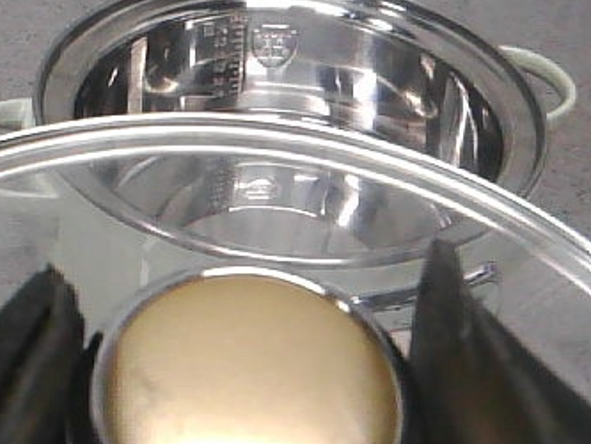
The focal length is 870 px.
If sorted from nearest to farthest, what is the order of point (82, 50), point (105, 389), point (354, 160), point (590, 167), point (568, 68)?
1. point (105, 389)
2. point (354, 160)
3. point (82, 50)
4. point (590, 167)
5. point (568, 68)

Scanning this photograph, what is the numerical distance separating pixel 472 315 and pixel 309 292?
0.076ft

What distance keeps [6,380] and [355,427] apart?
0.041 metres

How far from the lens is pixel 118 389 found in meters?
0.105

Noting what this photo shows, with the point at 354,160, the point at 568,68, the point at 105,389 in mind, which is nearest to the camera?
the point at 105,389

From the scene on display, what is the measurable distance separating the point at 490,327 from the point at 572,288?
102mm

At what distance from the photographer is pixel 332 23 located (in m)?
0.483

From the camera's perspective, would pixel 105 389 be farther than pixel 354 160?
No

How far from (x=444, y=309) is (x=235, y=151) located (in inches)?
4.23

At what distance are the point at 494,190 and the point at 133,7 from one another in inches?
11.36

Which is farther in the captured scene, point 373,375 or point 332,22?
point 332,22

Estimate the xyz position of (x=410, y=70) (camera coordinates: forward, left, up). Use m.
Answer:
(0.468, -0.063, 0.082)

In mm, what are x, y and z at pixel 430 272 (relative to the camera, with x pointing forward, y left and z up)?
(122, -19, -7)

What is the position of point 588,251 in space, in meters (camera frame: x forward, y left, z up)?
(0.198, -0.065, -0.006)

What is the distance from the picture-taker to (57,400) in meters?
0.103

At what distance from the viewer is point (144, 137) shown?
0.205 m

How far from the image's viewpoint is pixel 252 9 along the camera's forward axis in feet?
1.574

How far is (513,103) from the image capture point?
0.411 metres

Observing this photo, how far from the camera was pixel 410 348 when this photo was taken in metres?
0.121

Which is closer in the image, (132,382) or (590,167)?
(132,382)

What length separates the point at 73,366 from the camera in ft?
0.359

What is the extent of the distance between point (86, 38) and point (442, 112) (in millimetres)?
185

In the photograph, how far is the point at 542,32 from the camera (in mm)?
752
